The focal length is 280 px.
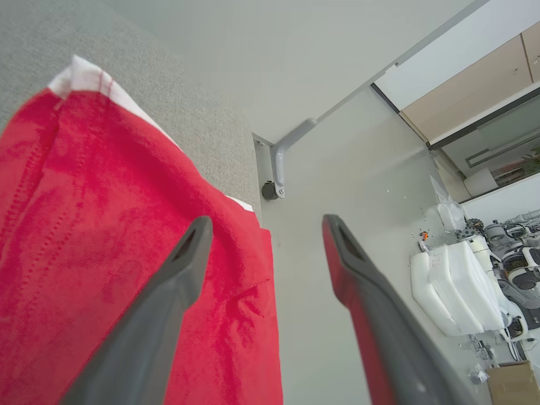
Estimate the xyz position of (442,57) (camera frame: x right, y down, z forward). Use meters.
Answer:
(1.697, -1.423, 2.744)

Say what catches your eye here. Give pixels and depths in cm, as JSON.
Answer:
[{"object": "pale floor", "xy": [335, 168], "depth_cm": 159.5}]

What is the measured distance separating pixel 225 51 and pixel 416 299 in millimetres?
1505

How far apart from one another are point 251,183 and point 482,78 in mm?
3730

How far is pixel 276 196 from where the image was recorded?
96.7 centimetres

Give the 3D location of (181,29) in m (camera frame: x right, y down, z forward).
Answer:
(-0.197, -0.386, 0.600)

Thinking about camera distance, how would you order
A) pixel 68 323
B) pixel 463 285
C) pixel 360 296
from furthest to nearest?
pixel 463 285 → pixel 68 323 → pixel 360 296

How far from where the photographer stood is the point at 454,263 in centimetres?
147.0

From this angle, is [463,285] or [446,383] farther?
[463,285]

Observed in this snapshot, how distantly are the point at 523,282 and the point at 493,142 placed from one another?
8.264 ft

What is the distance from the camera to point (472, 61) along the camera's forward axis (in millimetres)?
2808

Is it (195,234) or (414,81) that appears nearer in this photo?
(195,234)

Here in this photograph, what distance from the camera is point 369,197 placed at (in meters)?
1.763

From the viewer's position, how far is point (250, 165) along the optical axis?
0.356 metres

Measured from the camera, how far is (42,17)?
207mm

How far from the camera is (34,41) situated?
0.633 feet

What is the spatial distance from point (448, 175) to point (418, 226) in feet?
7.162

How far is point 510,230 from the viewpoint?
2.650 metres
